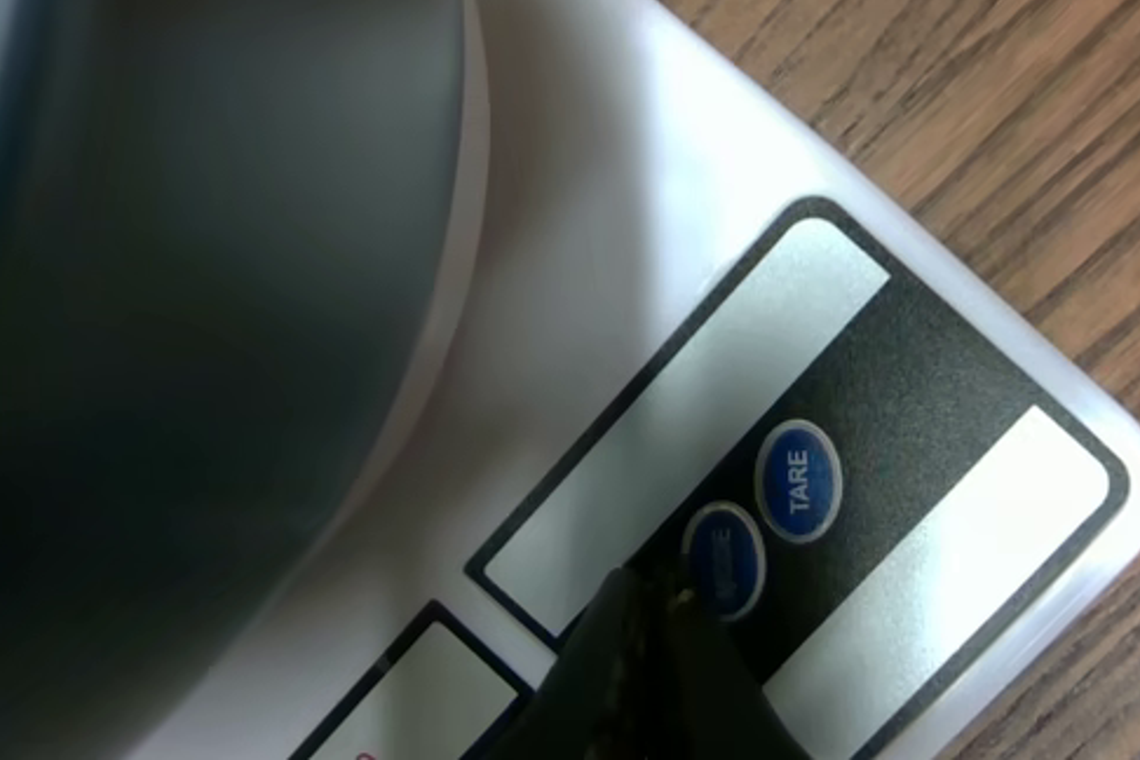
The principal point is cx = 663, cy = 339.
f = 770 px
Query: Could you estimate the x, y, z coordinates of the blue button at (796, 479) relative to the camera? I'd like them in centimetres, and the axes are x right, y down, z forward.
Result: [1.7, 1.8, 9.7]
